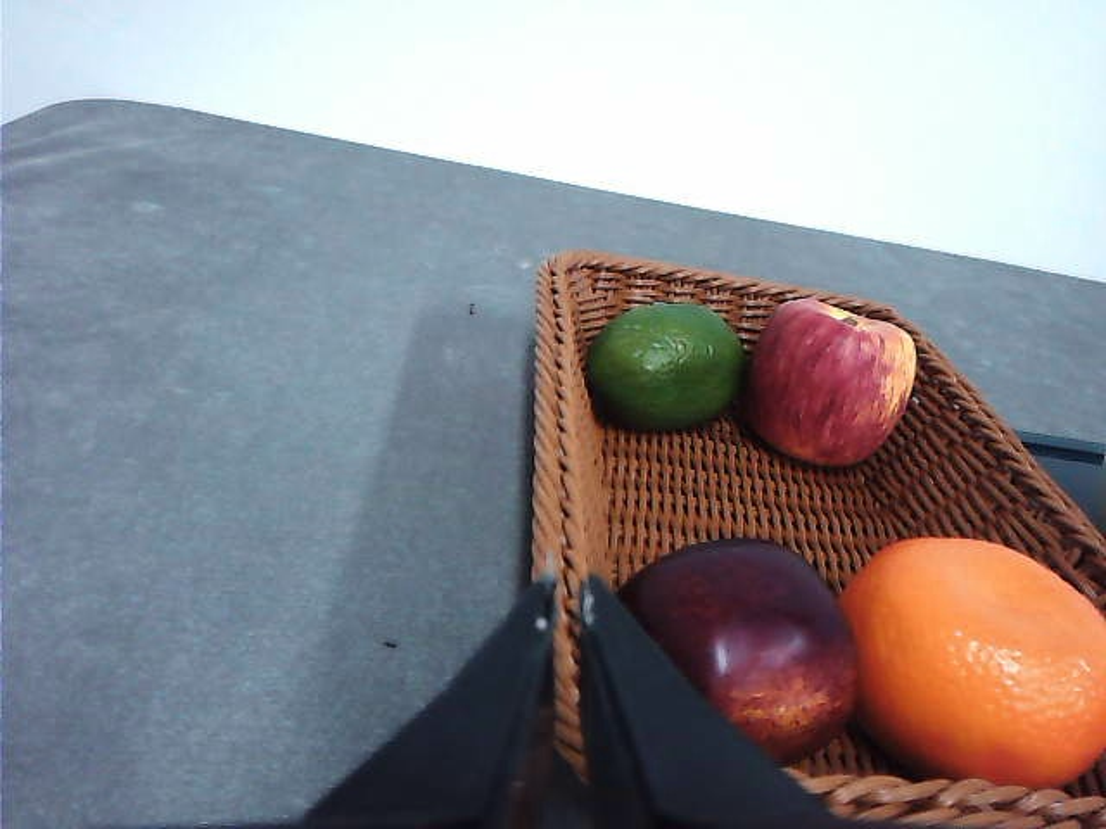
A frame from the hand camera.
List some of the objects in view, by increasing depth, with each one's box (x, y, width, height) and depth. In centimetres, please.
1. red apple: [620, 539, 237, 223]; 19.6 cm
2. orange fruit: [840, 539, 266, 249]; 20.7 cm
3. brown wicker basket: [532, 252, 574, 577]; 31.8 cm
4. red apple: [745, 299, 171, 167]; 33.2 cm

